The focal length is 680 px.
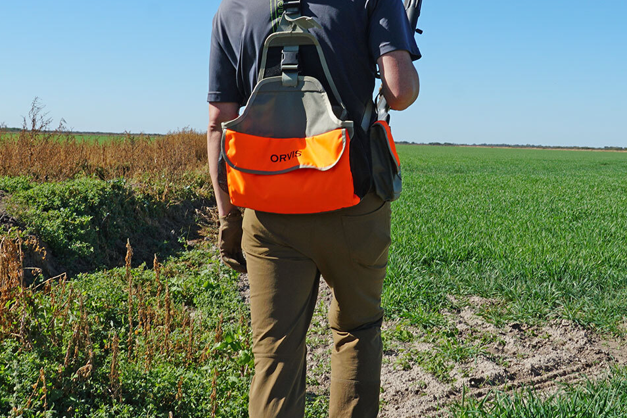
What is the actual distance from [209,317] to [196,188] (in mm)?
8389

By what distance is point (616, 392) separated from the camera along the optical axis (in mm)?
3707

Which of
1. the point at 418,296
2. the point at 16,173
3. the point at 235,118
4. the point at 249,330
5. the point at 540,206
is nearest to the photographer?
the point at 235,118

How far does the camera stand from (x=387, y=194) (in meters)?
2.56

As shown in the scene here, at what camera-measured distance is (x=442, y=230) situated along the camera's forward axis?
9539 millimetres

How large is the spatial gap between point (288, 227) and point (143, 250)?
738 centimetres

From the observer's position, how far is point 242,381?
430 centimetres

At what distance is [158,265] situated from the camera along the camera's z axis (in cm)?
772

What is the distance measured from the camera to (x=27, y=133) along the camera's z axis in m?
12.8

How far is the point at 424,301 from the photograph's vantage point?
6.16m

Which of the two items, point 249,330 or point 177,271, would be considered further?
point 177,271

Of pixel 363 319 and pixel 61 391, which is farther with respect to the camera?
pixel 61 391

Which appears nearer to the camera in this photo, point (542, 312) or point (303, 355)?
point (303, 355)

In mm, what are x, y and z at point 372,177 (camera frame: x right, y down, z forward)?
(222, -121, 2528)

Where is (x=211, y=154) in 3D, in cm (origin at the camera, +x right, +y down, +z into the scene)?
(-42, -23, 279)

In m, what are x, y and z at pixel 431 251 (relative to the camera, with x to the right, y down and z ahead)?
(1.40, 0.49, 8.02)

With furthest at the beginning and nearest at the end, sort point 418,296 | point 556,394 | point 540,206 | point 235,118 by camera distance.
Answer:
point 540,206 > point 418,296 > point 556,394 > point 235,118

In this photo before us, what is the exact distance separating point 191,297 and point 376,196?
422 cm

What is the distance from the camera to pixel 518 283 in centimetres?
670

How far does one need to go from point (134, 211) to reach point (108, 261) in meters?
1.84

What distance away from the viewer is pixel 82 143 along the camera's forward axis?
15496 mm

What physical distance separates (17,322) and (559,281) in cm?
497

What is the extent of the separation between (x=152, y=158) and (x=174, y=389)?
12.0 metres
